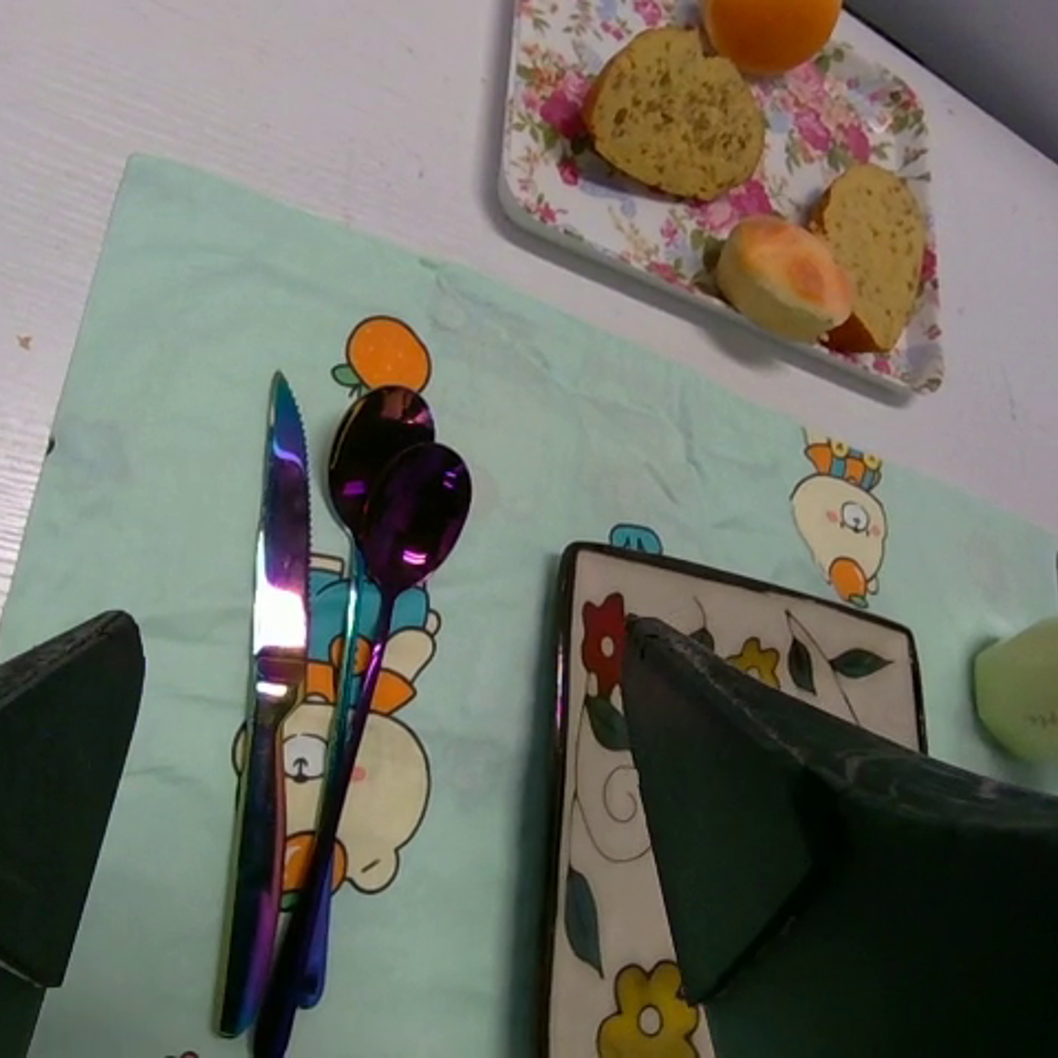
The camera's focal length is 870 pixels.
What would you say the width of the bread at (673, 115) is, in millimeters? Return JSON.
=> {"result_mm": 68}
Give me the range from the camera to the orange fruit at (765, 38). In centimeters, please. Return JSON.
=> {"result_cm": 44.4}
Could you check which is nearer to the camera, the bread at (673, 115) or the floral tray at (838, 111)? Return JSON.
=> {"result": "bread"}
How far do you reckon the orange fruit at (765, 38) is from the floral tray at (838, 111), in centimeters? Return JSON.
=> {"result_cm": 9.8}
